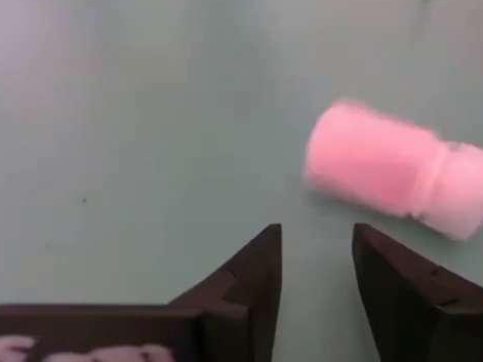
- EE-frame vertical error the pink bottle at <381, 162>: 2 centimeters up
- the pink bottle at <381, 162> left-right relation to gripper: Right
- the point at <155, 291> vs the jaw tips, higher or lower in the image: Lower
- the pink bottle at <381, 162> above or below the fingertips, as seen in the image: Above
